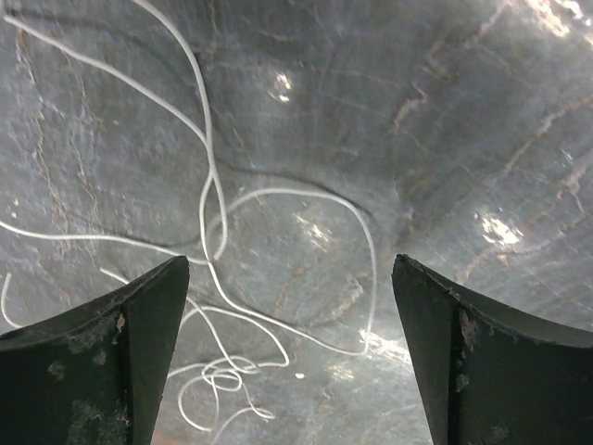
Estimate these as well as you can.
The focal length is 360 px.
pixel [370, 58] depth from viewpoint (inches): 4.2
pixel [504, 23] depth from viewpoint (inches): 3.8
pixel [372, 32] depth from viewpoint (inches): 4.0
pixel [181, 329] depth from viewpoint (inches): 9.0
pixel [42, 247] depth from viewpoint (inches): 7.7
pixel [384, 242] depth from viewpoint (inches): 6.1
